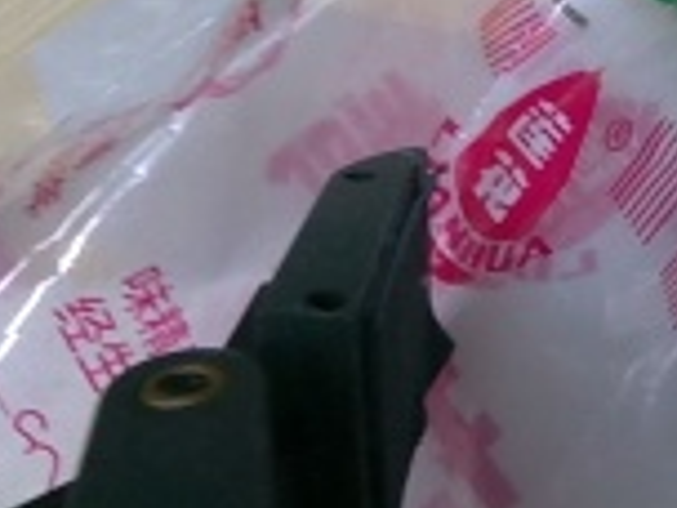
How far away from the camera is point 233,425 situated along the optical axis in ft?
0.236

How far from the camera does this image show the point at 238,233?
14.0 centimetres

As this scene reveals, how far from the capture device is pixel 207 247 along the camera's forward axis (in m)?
0.140

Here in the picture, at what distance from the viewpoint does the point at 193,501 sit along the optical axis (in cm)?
6.5

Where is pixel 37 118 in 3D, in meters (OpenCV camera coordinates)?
(-0.049, -0.023, 0.176)

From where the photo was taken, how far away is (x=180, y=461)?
0.069 meters

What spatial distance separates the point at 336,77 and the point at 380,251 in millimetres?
63

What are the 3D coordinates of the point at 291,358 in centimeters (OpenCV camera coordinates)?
(-0.3, 0.8, 7.9)

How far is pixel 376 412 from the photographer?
79 millimetres

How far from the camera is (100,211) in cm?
13.9

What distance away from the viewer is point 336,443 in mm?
78

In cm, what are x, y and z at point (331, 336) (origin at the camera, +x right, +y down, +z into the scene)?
(0.0, 0.6, 7.7)

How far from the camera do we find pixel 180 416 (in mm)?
74
